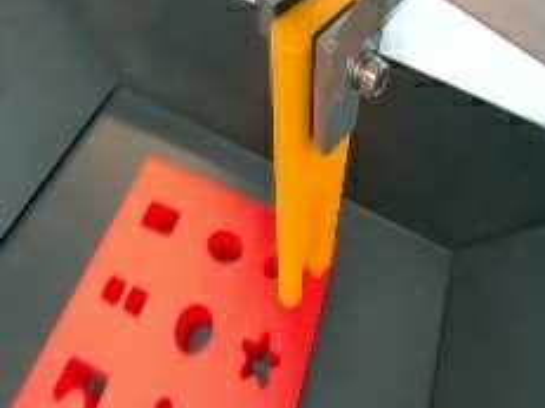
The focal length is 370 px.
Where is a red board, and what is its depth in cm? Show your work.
Position in the image: (149, 371)
Endpoints: (76, 292), (293, 407)
Span in pixels = sqrt((293 - 76)^2 + (407 - 292)^2) = 246 px
Real span: about 22.4 cm
Distance = focal length * real span / span in pixels = 370 * 22.4 / 246 = 33.7 cm
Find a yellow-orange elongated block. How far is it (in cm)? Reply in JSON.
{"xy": [310, 182], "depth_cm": 17.4}
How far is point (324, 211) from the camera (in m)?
0.199
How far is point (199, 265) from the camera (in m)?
0.374
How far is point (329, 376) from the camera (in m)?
0.381
